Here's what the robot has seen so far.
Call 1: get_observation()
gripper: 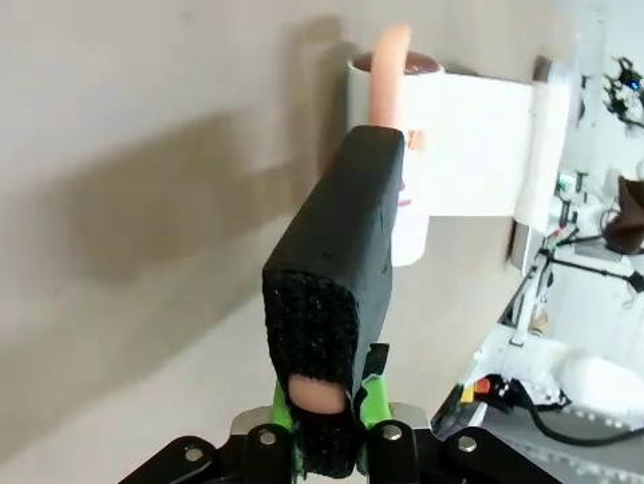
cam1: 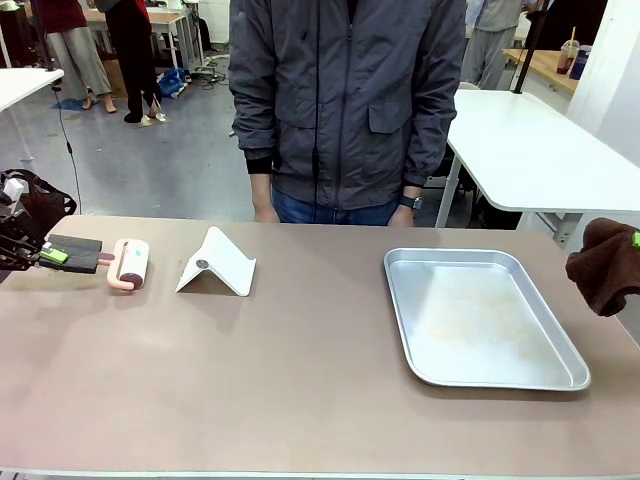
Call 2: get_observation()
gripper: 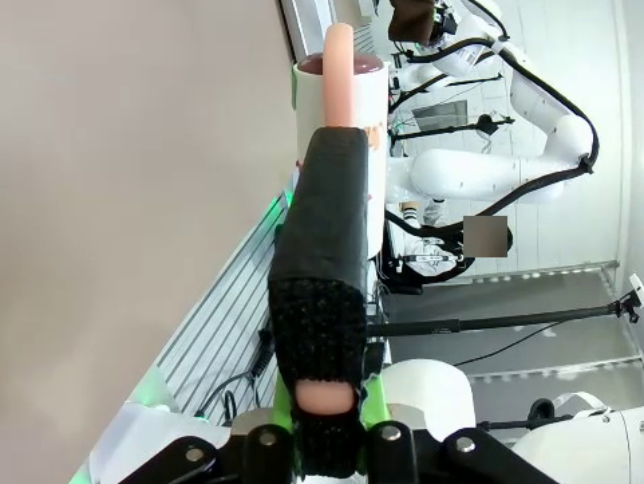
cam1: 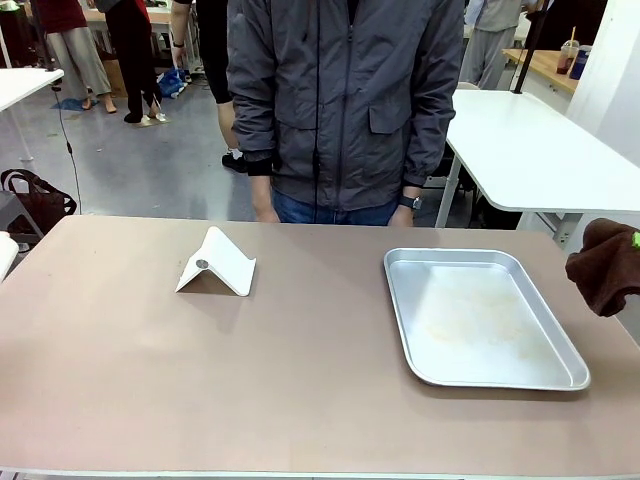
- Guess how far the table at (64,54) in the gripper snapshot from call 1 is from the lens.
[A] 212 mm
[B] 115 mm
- [B] 115 mm
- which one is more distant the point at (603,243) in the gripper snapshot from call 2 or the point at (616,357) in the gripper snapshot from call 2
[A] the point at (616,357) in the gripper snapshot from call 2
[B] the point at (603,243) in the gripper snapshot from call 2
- [B] the point at (603,243) in the gripper snapshot from call 2
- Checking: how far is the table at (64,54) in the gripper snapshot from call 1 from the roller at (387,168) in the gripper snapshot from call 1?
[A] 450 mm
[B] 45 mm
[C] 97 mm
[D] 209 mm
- [C] 97 mm
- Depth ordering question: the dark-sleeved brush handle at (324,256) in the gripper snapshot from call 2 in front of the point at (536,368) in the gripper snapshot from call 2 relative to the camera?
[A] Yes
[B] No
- [A] Yes
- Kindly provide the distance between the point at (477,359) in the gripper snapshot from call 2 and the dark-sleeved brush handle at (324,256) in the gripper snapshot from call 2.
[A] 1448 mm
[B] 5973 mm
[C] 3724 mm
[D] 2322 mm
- [C] 3724 mm
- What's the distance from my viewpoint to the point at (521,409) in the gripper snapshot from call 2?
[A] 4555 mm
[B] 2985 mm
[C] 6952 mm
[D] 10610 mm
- [B] 2985 mm
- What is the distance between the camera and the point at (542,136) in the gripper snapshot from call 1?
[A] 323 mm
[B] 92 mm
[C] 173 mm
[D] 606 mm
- [A] 323 mm
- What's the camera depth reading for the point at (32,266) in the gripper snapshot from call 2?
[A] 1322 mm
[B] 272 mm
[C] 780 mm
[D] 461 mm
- [B] 272 mm
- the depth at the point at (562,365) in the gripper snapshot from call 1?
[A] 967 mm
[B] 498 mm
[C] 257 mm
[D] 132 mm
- [A] 967 mm
